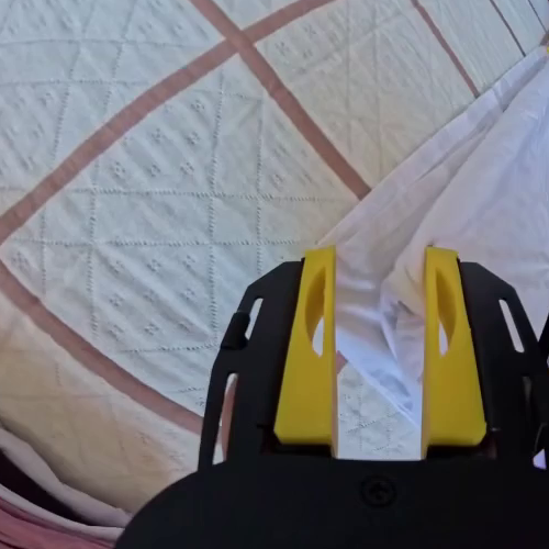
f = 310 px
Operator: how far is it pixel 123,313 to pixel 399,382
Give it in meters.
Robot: 0.212 meters
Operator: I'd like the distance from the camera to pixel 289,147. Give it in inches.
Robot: 7.6 inches
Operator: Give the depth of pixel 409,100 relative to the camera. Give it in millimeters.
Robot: 220 millimeters
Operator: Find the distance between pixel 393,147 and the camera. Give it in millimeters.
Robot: 220 millimeters
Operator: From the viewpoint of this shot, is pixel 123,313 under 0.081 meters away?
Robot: no
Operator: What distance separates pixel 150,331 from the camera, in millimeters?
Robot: 177 millimeters
